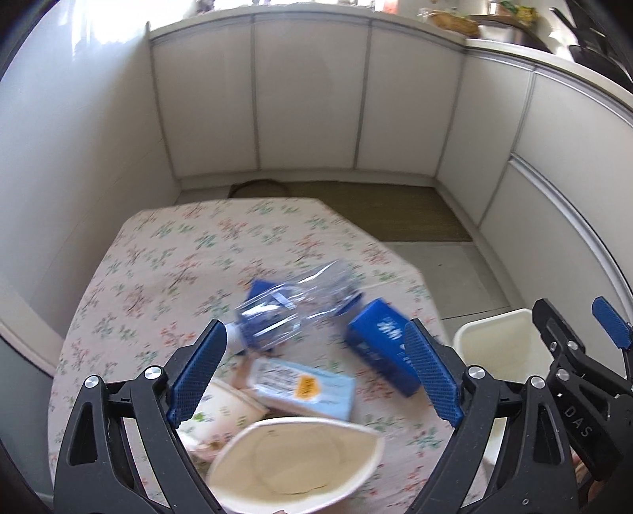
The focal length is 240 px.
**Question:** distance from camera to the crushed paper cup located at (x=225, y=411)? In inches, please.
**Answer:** Somewhere near 7.0 in.

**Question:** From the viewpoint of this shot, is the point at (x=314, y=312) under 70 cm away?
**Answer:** Yes

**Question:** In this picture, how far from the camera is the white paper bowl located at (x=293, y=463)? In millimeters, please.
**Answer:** It's roughly 181 mm from the lens.

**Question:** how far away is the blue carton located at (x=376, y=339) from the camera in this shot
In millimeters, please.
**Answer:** 247 mm.

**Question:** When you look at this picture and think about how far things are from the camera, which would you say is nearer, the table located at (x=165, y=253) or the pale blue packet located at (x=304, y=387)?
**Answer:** The closer one is the pale blue packet.

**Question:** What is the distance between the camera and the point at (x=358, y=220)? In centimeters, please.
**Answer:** 86.5 cm, roughly.

